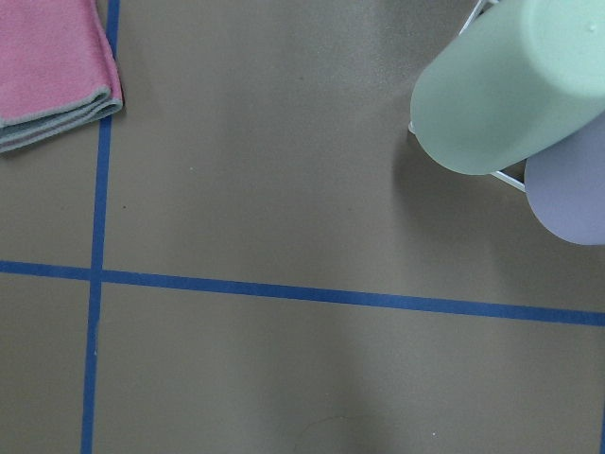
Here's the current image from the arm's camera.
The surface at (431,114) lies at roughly 0.238 m from the camera.
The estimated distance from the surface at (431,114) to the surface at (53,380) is 0.357 m.
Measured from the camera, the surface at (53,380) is 0.361 m away.
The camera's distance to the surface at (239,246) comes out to 0.342 m.
